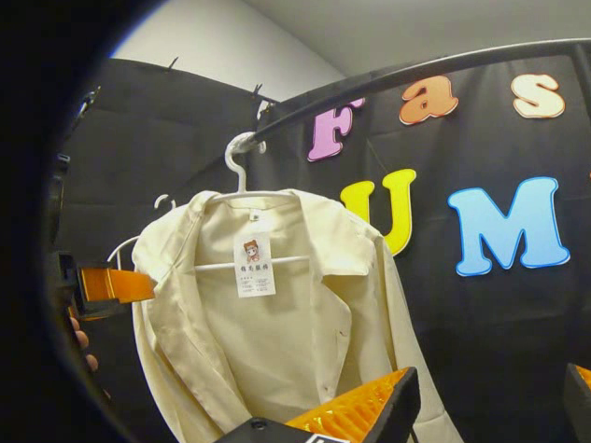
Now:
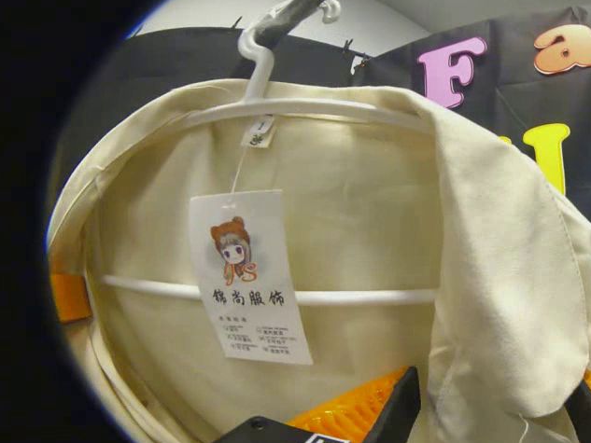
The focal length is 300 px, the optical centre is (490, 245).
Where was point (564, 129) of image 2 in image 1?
[412, 173]
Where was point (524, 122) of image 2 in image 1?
[385, 168]
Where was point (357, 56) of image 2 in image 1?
[264, 101]
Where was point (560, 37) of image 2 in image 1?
[423, 89]
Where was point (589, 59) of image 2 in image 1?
[441, 109]
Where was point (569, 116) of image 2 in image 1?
[421, 160]
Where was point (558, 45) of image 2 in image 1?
[420, 97]
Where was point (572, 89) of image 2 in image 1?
[425, 137]
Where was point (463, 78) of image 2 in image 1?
[343, 129]
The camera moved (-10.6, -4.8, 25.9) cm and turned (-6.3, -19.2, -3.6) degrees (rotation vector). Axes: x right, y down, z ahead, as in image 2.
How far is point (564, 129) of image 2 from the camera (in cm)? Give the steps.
Same point in image 1: (412, 173)
Lens distortion: too large to triangulate
Depth ~ 76.5 cm
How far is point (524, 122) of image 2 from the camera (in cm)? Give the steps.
Same point in image 1: (385, 168)
Lens distortion: too large to triangulate
Depth ~ 82.1 cm
